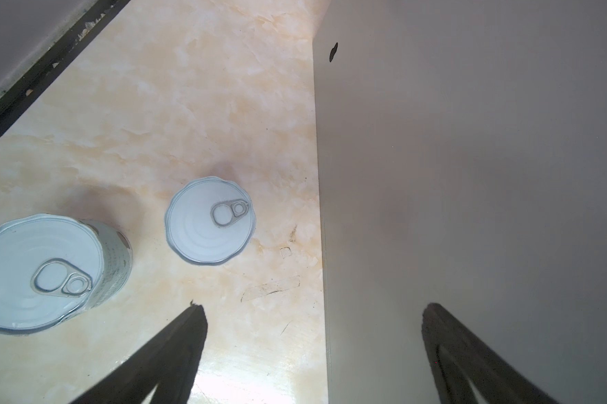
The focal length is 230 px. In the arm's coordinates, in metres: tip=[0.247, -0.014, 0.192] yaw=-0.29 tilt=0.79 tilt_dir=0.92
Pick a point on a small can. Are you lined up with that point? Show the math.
Small can: pixel (55, 263)
Going straight down, the gripper lands at: (255, 278)
Offset right in the picture: about -0.147 m
Offset up in the picture: about 0.021 m
Picture right, in the arm's axes = (cos(yaw), sin(yaw)) = (cos(-0.29), sin(-0.29)) = (0.958, -0.286)
Picture up, in the arm's axes = (-sin(yaw), cos(yaw)) = (0.286, 0.958)
Move = offset right * picture right + offset up * picture up = -0.147 * (0.958, -0.286) + 0.021 * (0.286, 0.958) = (-0.135, 0.062) m
Target = tip + move = (0.247, -0.014) + (-0.135, 0.062) = (0.112, 0.048) m
Length of the move = sqrt((-0.135)^2 + 0.062^2) = 0.149 m
Lined up (within 0.02 m)? 0.149 >= 0.02, so no
